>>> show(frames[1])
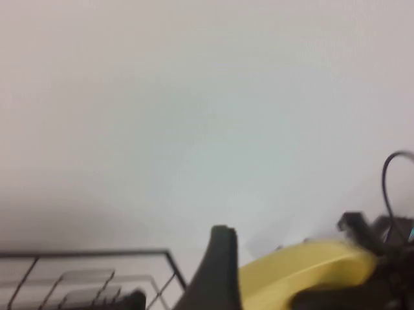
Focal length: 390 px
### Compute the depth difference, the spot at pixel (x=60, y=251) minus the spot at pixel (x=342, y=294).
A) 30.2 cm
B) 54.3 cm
A

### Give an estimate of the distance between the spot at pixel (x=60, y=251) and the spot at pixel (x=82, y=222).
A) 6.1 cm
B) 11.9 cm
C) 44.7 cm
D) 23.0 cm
A

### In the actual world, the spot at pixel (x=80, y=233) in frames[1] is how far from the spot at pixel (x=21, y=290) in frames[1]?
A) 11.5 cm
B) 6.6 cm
A

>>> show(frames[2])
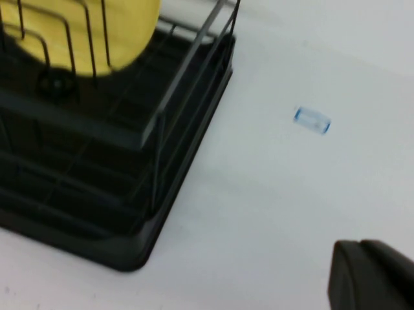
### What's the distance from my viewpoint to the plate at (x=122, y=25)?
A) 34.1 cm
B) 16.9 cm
A

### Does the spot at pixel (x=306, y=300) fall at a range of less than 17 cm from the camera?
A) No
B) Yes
A

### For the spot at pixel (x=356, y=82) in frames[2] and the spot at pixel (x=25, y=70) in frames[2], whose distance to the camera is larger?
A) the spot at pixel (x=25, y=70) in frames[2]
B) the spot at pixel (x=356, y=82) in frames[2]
B

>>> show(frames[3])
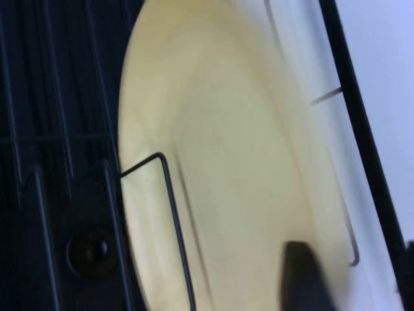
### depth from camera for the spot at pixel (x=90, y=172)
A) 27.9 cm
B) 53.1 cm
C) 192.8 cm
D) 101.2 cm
A

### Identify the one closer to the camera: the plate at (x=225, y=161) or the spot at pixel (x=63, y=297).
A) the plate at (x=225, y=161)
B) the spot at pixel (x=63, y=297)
A

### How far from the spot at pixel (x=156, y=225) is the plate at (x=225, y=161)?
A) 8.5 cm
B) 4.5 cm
A

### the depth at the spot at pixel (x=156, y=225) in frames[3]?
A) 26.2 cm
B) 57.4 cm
A

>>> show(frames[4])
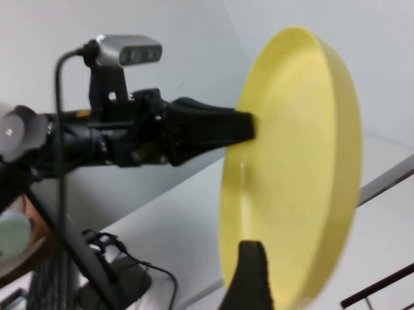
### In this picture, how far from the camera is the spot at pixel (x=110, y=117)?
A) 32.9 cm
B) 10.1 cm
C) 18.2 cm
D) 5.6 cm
A

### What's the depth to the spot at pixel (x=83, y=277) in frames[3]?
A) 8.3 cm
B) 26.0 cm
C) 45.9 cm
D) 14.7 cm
B

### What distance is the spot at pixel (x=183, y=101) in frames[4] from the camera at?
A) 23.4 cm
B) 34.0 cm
B

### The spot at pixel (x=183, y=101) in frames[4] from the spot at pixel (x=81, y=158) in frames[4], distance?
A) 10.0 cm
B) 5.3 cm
A

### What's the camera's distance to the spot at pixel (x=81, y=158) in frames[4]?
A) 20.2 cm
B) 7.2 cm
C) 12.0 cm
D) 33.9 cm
D

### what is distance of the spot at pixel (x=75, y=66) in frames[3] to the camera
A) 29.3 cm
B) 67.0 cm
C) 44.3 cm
A

